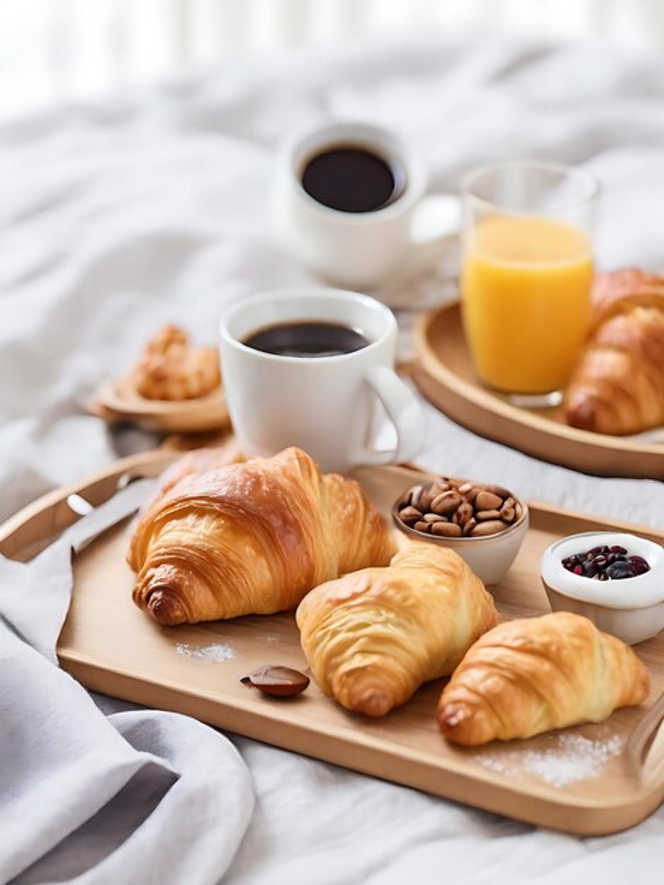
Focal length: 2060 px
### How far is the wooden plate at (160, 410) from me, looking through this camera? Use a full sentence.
The wooden plate at (160, 410) is at a depth of 114.0 cm.

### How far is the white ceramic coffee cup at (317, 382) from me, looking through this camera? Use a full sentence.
The white ceramic coffee cup at (317, 382) is at a depth of 102.0 cm.

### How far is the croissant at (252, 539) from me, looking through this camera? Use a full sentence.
The croissant at (252, 539) is at a depth of 93.2 cm.

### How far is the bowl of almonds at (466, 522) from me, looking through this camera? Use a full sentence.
The bowl of almonds at (466, 522) is at a depth of 96.0 cm.

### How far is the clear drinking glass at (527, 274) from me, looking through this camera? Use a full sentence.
The clear drinking glass at (527, 274) is at a depth of 116.5 cm.

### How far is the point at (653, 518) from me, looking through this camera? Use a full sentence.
The point at (653, 518) is at a depth of 104.2 cm.

